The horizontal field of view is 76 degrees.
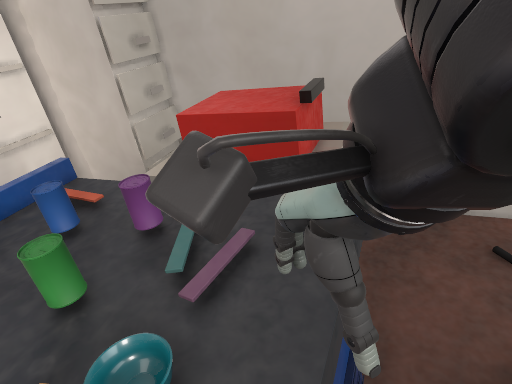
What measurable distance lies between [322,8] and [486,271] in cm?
166.3

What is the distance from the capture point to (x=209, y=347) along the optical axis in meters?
0.44

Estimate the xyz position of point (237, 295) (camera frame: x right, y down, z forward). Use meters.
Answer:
(-0.029, 0.160, 0.510)

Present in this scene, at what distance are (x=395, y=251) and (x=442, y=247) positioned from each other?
0.858ft

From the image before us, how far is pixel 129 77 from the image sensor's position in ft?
6.98

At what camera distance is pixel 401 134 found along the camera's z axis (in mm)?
118

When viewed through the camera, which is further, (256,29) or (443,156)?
(256,29)

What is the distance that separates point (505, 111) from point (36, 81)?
2935mm

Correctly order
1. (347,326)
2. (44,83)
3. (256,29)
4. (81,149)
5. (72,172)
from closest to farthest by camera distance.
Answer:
(347,326), (72,172), (256,29), (44,83), (81,149)

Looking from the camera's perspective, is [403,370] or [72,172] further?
[403,370]

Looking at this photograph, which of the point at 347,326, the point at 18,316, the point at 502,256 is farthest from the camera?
the point at 502,256

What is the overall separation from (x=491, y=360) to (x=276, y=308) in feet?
4.32

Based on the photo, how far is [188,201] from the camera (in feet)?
0.29

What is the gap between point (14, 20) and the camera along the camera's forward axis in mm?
2174

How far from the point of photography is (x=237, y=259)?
23.04 inches

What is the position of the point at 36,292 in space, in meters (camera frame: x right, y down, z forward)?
(-0.391, 0.179, 0.586)

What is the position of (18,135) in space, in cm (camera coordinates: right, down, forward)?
(-158.7, -37.8, 220.1)

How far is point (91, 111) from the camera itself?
2.31 metres

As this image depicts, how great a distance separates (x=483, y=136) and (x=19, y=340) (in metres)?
0.63

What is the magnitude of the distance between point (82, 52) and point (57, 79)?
358mm

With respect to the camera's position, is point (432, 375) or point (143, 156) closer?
point (432, 375)

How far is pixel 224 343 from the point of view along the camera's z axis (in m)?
0.44

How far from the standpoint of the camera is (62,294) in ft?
1.66
